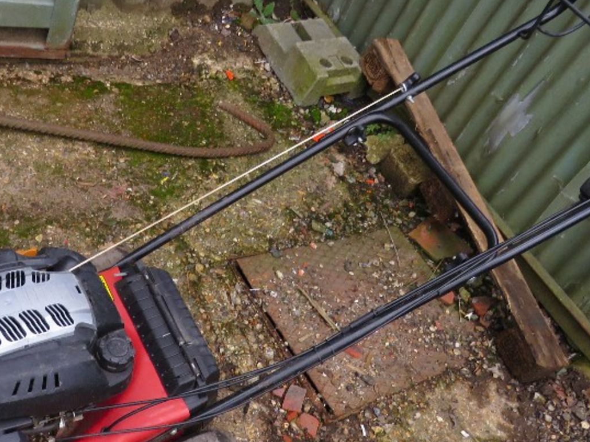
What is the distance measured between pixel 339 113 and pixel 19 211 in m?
1.82

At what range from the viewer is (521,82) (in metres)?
3.42

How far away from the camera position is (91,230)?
3.01 metres

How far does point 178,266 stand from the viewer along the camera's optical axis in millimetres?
3057

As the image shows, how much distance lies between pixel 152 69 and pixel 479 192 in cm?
171

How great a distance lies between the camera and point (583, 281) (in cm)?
333

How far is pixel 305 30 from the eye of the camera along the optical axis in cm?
419

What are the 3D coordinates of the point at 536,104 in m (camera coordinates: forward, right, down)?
(3.37, 1.02, -0.49)

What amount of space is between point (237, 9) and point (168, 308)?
2453mm

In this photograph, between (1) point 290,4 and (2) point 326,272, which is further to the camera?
(1) point 290,4

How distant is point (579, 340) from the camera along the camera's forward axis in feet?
11.1

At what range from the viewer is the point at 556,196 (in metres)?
3.37

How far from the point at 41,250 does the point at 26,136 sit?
50.0 inches

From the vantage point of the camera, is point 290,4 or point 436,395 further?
point 290,4

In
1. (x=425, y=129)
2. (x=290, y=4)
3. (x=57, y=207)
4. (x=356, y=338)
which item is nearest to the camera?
(x=356, y=338)

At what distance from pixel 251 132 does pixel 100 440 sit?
2.04 m

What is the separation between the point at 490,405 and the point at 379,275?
719 millimetres

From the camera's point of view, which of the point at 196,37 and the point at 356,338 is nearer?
the point at 356,338

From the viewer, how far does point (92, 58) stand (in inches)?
144

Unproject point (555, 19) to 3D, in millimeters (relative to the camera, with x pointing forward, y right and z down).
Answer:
(3355, 1092, -845)

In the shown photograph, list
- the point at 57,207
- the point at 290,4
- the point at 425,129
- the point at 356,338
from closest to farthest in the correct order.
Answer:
the point at 356,338
the point at 57,207
the point at 425,129
the point at 290,4

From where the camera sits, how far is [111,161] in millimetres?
3295

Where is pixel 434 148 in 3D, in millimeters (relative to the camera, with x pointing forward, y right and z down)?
(3546, 629, -329)
